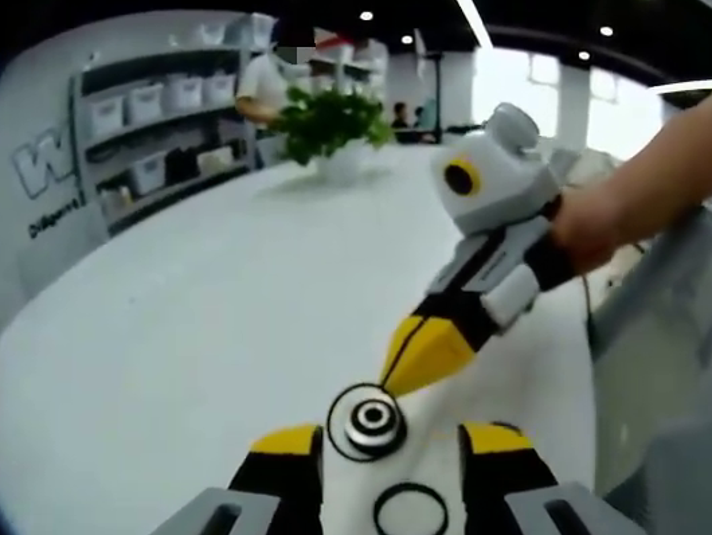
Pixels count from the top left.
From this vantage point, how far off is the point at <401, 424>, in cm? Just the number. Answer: 17
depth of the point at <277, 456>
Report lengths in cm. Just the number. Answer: 8
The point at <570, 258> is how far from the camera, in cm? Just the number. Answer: 16
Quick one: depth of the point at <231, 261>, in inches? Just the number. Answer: 17
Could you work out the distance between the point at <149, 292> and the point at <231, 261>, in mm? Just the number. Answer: 151
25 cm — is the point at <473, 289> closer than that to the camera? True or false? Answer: true
